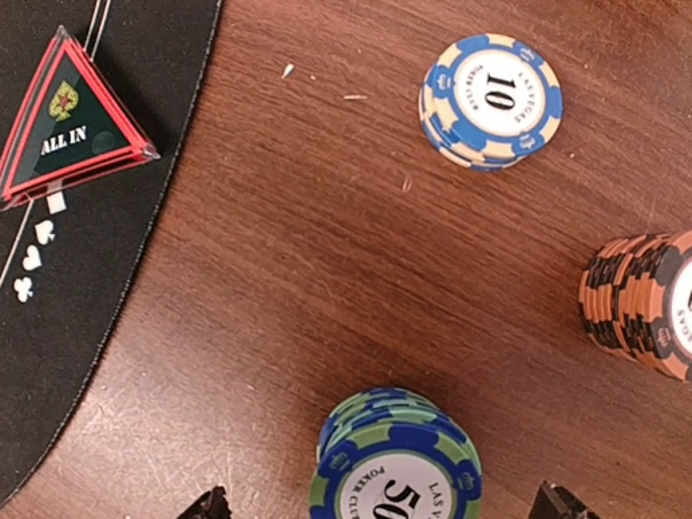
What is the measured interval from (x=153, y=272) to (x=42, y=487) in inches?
3.91

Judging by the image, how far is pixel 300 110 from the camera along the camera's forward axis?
135 millimetres

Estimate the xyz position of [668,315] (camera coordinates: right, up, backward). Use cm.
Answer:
(7.7, -1.3, -8.9)

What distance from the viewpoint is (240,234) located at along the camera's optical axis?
0.134 meters

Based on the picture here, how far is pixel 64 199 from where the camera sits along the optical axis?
134mm

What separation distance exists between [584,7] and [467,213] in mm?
96

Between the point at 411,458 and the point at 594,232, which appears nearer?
the point at 411,458

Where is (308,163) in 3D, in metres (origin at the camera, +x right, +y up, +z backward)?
(-0.011, 0.029, -0.134)

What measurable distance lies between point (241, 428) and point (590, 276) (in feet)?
0.384

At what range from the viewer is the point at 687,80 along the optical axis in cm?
13.2

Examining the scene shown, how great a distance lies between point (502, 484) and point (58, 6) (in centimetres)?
24.1

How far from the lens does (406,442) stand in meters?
0.092

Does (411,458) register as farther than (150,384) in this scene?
No

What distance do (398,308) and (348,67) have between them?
77 mm

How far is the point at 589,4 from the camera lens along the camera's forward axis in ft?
0.442

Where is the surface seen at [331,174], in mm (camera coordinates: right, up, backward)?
(-4, 25, -134)

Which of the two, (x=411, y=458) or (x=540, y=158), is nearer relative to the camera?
(x=411, y=458)

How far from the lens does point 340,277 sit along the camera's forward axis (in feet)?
0.434

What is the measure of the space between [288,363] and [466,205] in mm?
71

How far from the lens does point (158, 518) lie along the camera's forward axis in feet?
0.426

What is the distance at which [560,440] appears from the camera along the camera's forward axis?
0.127 meters
